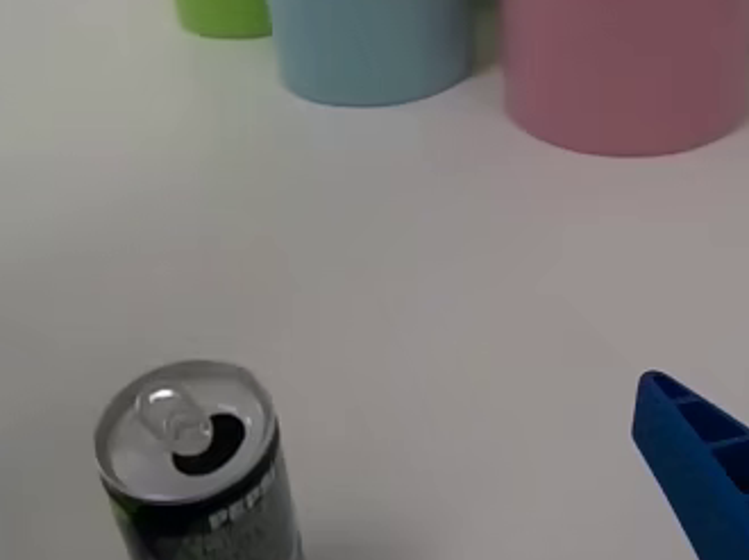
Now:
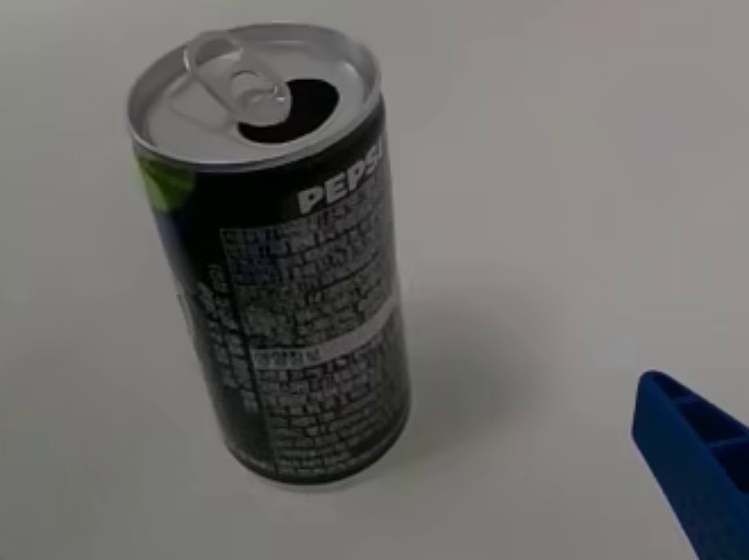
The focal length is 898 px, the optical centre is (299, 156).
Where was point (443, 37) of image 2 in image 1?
[378, 274]
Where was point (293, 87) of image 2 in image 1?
[215, 420]
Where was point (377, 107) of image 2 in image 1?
[270, 444]
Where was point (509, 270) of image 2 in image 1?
[405, 513]
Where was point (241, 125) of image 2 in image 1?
[174, 455]
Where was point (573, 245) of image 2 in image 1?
[459, 491]
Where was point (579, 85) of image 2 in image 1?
[484, 329]
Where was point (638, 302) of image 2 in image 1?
[504, 548]
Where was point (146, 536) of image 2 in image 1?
out of view
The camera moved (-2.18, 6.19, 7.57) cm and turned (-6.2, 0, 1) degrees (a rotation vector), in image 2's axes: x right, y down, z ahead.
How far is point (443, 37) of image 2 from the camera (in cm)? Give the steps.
Match in image 1: (378, 274)
Lens distortion: small
Without the rotation = (378, 274) rotated by (6.2, 0, -1) degrees = (379, 175)
Disparity in y = 175 - 37 = 138 px
Pixels from centre = 175 - 156 = 19 px
Depth = (focal length * move down - pixels from centre * move ahead) / disparity = (898 * 6.19 - 19 * 7.57) / 138 = (5558.62 - 143.83) / 138 = 5414.79 / 138 = 39.2 cm
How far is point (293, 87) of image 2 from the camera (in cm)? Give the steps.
Match in image 1: (215, 420)
Lens distortion: small
Without the rotation = (215, 420) rotated by (6.2, 0, -1) degrees = (221, 319)
Disparity in y = 319 - 87 = 232 px
Pixels from centre = 319 - 156 = 163 px
Depth = (focal length * move down - pixels from centre * move ahead) / disparity = (898 * 6.19 - 163 * 7.57) / 232 = (5558.62 - 1233.91) / 232 = 4324.71 / 232 = 18.6 cm
